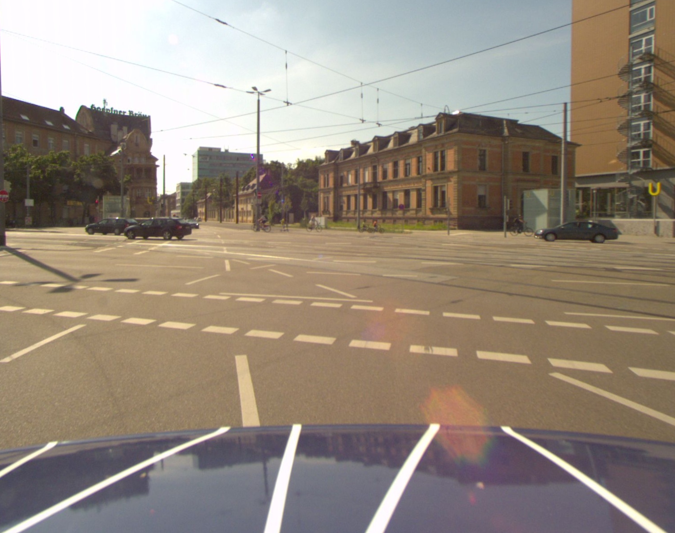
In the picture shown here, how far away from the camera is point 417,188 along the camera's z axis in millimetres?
53565

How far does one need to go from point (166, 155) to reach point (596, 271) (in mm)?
72487

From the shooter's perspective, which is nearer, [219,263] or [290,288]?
[290,288]

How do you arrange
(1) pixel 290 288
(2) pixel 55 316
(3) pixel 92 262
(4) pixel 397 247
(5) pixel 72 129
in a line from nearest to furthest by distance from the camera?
1. (2) pixel 55 316
2. (1) pixel 290 288
3. (3) pixel 92 262
4. (4) pixel 397 247
5. (5) pixel 72 129

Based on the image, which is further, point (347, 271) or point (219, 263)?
point (219, 263)

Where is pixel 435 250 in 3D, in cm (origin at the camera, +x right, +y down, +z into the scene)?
(442, -82, 1957)

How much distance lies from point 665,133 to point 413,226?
35.0 metres

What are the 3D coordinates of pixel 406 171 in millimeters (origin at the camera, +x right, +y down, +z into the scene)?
(9086, -13118, 55519)

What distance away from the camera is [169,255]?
16.5m

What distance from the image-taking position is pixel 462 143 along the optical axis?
4570 centimetres

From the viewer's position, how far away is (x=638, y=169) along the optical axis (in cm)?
5446

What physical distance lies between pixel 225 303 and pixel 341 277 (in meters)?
4.05

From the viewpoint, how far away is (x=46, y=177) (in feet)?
175

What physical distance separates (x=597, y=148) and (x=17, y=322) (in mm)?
70898

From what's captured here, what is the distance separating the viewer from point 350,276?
37.1ft

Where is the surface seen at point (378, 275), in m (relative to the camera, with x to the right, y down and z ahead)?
(1.06, 0.22, 11.48)

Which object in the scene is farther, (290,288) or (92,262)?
(92,262)

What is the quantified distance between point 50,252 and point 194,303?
495 inches

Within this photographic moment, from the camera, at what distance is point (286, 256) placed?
16195mm

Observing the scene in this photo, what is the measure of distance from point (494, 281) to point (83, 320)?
9.18 metres

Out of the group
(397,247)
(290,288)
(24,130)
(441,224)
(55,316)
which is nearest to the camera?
(55,316)

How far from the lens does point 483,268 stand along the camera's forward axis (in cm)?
1361

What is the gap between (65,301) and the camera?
7.64 m
